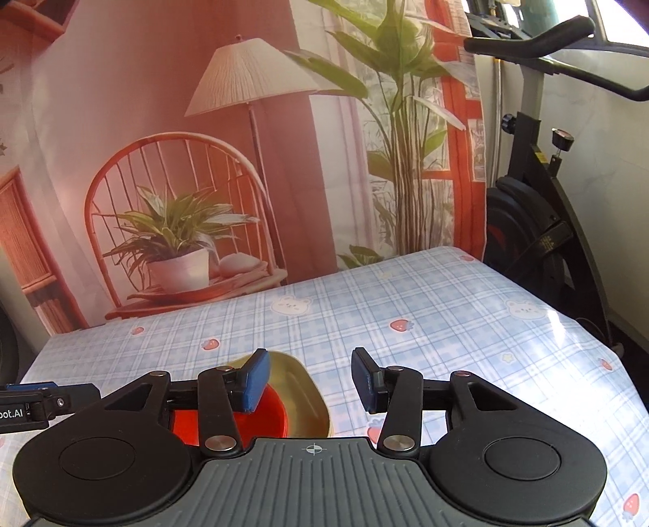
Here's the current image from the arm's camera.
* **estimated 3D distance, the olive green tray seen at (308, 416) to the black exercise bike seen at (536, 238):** 688 mm
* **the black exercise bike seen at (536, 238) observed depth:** 593 mm
